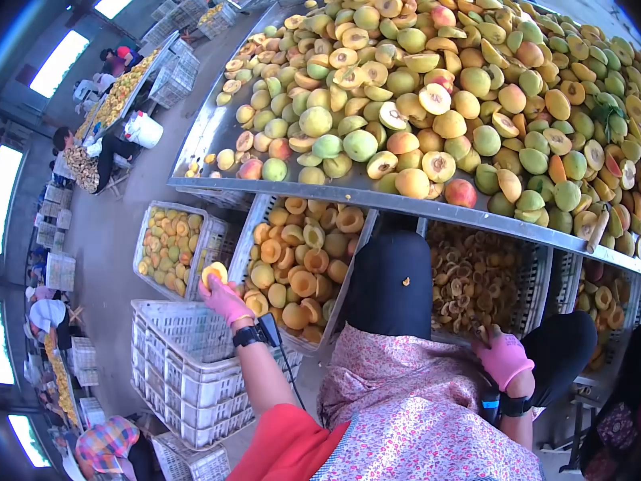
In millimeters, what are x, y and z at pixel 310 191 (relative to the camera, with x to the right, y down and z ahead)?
(-18, -89, 447)

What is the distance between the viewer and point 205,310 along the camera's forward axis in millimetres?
770

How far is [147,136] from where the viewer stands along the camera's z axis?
1.502 meters

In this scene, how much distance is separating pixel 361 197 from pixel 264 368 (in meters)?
0.346

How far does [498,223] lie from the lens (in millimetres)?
318

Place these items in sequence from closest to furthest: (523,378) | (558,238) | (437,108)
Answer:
(523,378) → (558,238) → (437,108)

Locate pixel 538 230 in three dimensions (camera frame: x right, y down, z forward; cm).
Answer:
(35.4, -1.9, 28.5)

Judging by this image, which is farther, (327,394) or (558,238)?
(327,394)

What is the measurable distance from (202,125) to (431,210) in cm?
74.9

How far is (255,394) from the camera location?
1.198 ft

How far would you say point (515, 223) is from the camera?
0.305 meters

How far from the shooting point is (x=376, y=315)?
389 millimetres

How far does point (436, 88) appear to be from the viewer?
35.8 cm

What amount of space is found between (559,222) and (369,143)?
39.4cm

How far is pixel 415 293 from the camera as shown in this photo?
0.377 metres

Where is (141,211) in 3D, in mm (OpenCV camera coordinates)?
(-1387, -236, 1536)

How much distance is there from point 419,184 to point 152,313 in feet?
2.464

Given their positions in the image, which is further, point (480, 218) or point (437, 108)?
point (437, 108)

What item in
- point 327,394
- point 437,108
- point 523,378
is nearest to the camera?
point 523,378

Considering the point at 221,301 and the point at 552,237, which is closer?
the point at 552,237

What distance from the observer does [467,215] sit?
1.115 feet

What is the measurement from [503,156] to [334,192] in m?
0.334

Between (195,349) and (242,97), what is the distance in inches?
35.32
